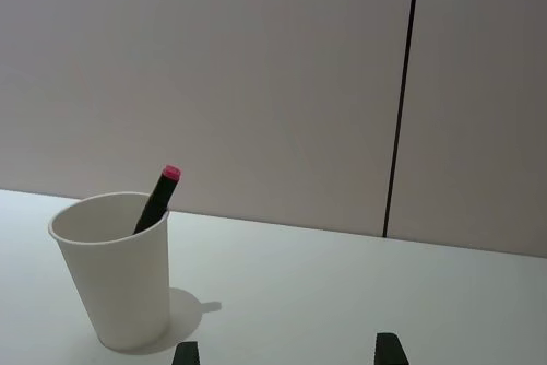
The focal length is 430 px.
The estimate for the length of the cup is 0.128 meters.
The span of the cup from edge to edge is 0.071 meters.
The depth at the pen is 0.325 meters.
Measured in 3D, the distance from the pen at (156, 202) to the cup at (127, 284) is 0.064 meters.
